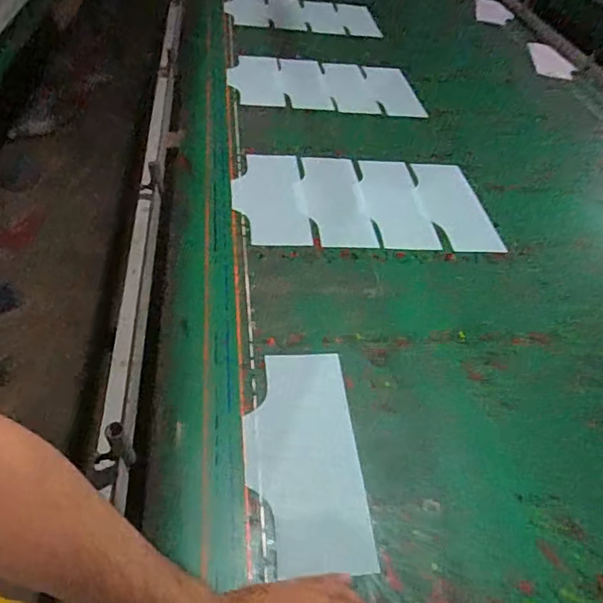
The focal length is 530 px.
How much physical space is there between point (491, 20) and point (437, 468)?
1759 millimetres

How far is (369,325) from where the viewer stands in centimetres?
79.1

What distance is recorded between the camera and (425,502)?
61.3 centimetres

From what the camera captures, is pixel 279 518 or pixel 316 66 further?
pixel 316 66

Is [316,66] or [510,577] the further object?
[316,66]

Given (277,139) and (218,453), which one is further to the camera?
(277,139)

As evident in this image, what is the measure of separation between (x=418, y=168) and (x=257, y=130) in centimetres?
45.5

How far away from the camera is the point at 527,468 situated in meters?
0.655

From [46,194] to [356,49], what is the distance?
116.0cm

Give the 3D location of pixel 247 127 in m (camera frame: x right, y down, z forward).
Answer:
(-0.138, -0.447, 1.367)

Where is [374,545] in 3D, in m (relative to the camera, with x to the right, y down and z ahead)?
(0.078, 0.260, 0.568)

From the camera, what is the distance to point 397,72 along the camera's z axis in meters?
1.439

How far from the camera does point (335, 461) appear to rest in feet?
2.066

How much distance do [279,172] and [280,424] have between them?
23.87 inches

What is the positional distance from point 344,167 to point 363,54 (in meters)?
0.904

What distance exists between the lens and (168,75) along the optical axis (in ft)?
4.505

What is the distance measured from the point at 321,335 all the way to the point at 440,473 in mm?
247

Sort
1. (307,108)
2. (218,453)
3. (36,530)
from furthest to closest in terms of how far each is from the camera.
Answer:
(307,108) → (218,453) → (36,530)

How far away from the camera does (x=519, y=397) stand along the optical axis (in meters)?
0.725

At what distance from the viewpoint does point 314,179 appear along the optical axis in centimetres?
109.8

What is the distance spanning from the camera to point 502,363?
2.501ft

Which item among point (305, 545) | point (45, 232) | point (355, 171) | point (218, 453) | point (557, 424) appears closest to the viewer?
point (305, 545)

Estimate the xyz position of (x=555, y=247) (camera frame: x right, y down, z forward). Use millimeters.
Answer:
(469, -99, 983)
